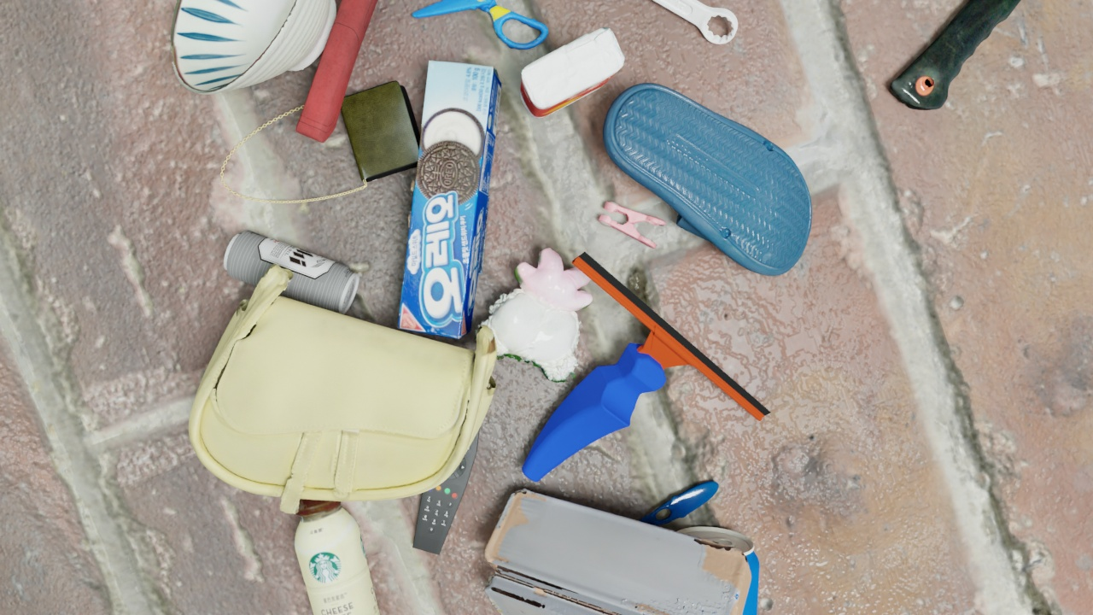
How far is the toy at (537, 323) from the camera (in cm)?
67.7
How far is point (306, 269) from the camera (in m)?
0.65
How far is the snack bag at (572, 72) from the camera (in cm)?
62.9
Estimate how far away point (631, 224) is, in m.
0.67
